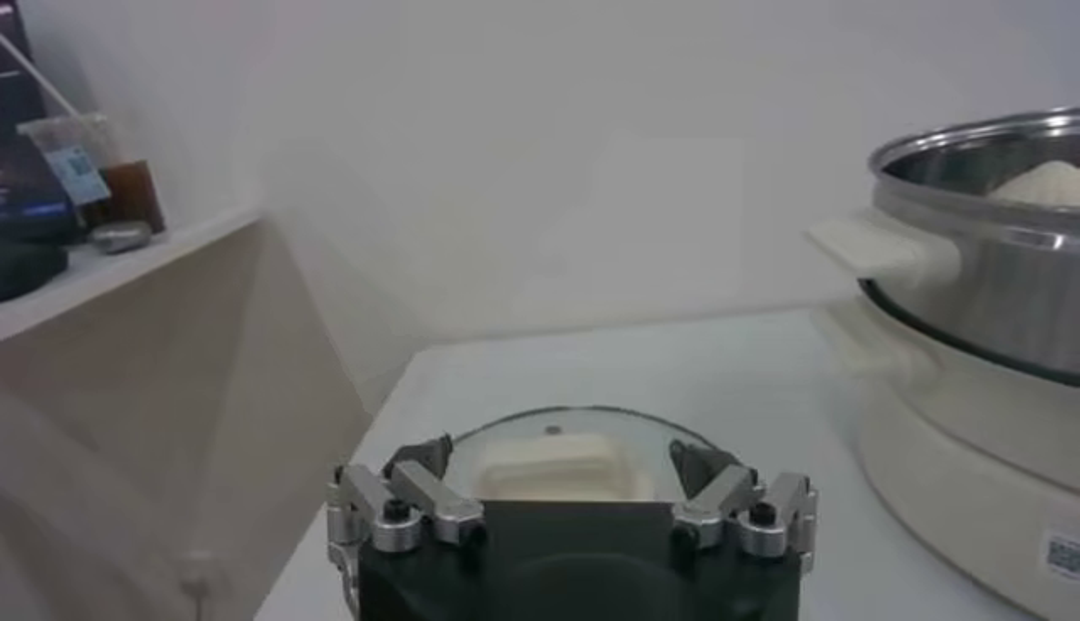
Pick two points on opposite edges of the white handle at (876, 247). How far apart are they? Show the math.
True size ≈ 7.8 cm
Edge pixels: (819, 224), (954, 279)
Size in the image = √((954 - 819)² + (279 - 224)²) = 146 px
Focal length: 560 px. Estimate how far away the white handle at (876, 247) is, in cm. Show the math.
Depth = focal length × true size / size in the image = 560 × 7.8 / 146 = 29.9 cm
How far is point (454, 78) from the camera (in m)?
0.596
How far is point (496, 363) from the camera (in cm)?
63.7
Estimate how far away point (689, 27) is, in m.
0.551
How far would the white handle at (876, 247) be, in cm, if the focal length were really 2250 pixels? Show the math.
Depth = focal length × true size / size in the image = 2250 × 7.8 / 146 = 120.2 cm
